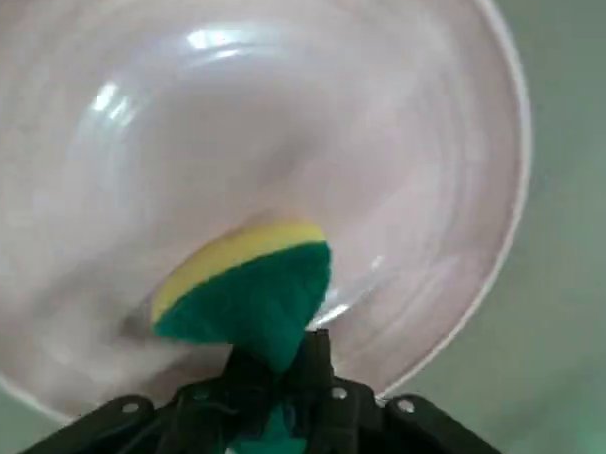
- distance between point (584,59) and the sponge seen at (247,299): 169 millimetres
- distance camera to the sponge seen at (247,299): 137 millimetres
- point (417,412) depth: 96 millimetres
- est. distance point (510,119) to point (294,417): 125 millimetres
